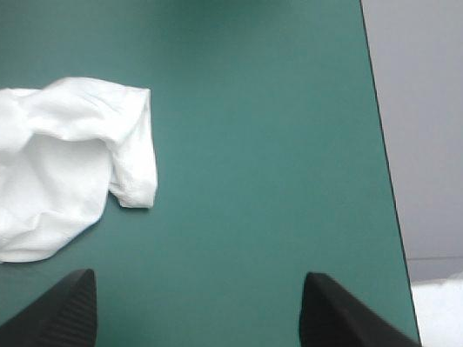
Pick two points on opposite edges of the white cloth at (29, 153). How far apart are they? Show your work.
Real size: about 12.6 cm
Edges: (21, 89), (43, 257)
Size in pixels = sqrt((43 - 21)^2 + (257 - 89)^2) = 169 px
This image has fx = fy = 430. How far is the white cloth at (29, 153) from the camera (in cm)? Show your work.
Distance = focal length * real size / size in pixels = 430 * 12.6 / 169 = 32.1 cm
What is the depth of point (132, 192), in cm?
33.2
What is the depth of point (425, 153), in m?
1.014
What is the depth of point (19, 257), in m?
0.306
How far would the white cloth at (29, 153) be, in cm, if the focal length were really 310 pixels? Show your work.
Distance = focal length * real size / size in pixels = 310 * 12.6 / 169 = 23.1 cm
